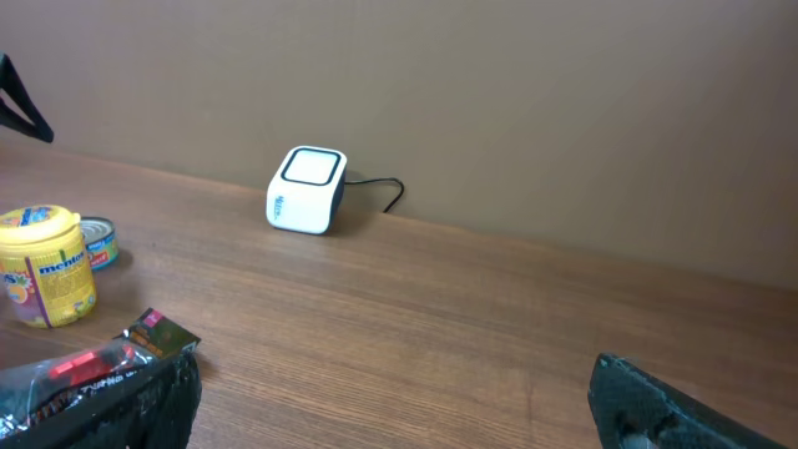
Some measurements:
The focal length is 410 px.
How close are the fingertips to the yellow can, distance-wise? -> 0.356 m.
